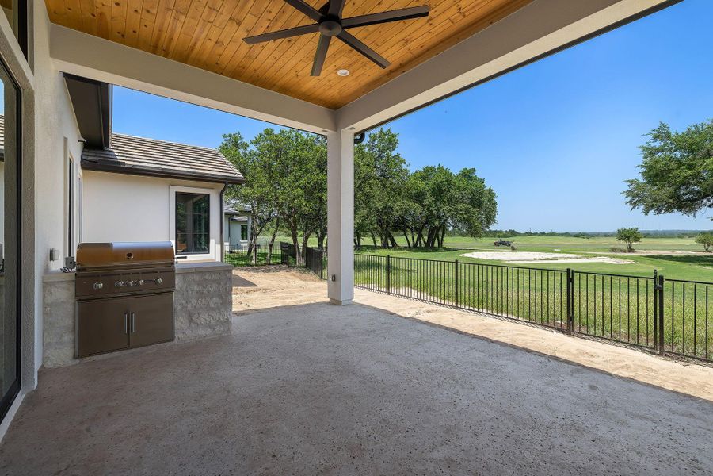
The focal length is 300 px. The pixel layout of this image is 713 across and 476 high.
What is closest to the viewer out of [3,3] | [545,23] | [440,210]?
[3,3]

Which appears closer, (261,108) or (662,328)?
(662,328)

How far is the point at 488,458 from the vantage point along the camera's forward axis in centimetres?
161

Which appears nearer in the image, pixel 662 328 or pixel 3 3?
pixel 3 3

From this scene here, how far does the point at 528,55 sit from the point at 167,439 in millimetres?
4311

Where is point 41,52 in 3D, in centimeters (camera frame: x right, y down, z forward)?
(-275, -161, 260)

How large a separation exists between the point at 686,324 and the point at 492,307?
307 cm

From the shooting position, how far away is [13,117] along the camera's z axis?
2104 mm

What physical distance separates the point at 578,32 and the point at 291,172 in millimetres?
10072

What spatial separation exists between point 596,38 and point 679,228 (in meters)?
9.12

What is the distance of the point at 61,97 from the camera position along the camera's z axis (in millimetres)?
3457

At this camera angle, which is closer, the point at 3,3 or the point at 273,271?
the point at 3,3

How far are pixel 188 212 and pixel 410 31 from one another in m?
6.52

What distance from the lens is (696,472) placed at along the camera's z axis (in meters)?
1.51

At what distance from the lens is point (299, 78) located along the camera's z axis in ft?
13.6

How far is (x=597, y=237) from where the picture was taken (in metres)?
9.92

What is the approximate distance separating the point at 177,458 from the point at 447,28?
4.16 meters

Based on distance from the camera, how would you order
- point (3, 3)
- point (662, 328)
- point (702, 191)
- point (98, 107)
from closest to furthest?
1. point (3, 3)
2. point (662, 328)
3. point (98, 107)
4. point (702, 191)

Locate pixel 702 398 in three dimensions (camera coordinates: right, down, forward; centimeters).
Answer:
(264, 123, 228)

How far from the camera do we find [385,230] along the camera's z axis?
2048 cm

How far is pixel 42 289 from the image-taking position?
8.77 ft

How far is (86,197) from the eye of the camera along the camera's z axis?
623cm

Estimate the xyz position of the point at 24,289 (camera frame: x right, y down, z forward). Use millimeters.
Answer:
(-2497, 390, 2244)
